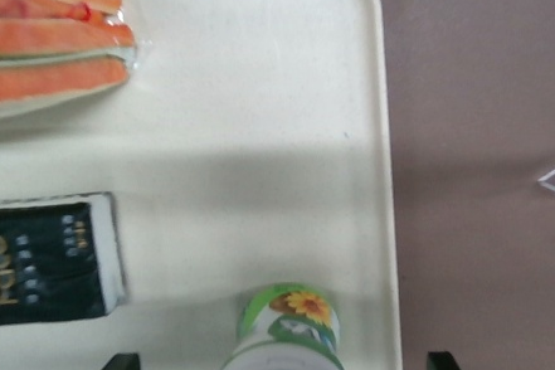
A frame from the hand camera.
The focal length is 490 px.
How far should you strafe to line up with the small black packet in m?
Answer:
0.111 m to the left
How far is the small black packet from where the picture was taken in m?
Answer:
0.206 m
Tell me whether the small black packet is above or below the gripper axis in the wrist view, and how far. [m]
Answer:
0.017 m up
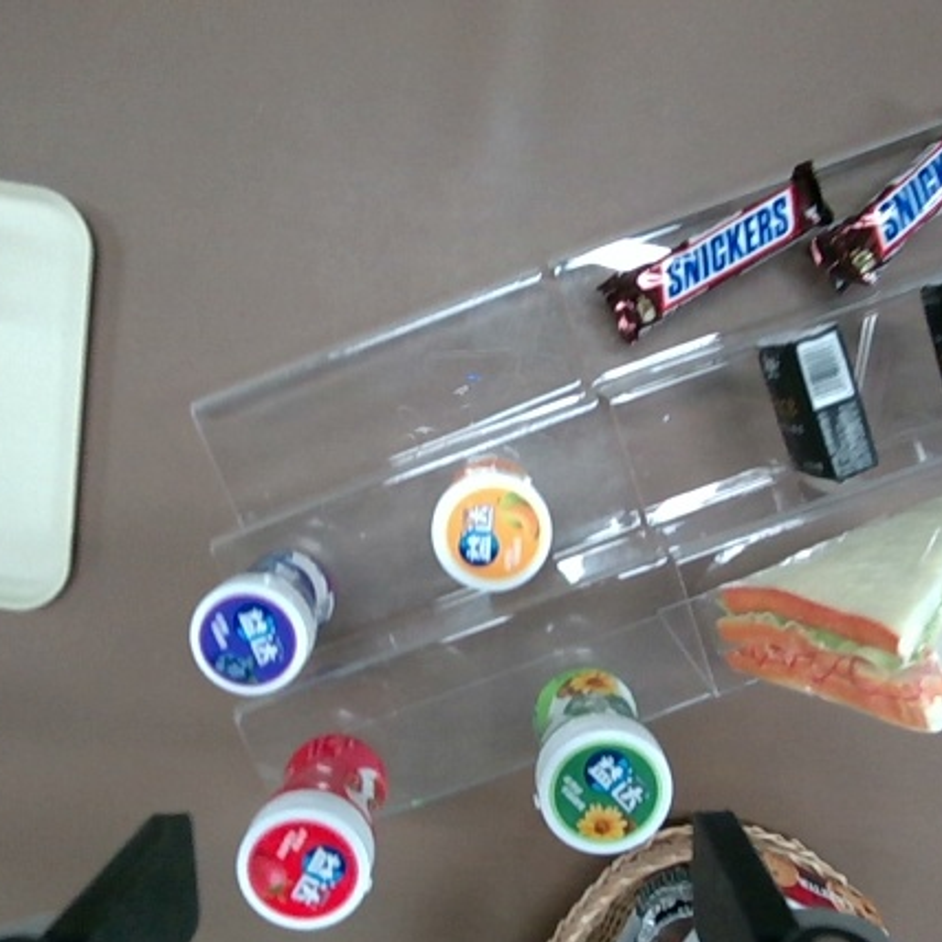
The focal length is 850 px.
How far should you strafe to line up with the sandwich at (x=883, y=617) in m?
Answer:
0.151 m to the right
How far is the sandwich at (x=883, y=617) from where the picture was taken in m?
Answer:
0.318 m
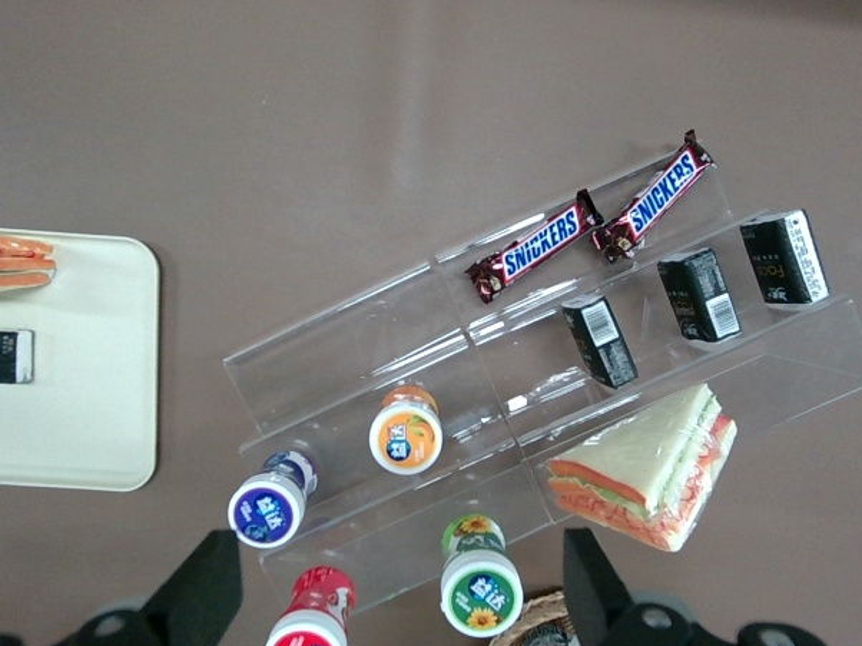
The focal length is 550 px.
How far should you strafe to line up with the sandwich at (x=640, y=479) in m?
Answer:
0.135 m to the right
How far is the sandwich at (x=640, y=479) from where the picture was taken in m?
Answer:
0.350 m
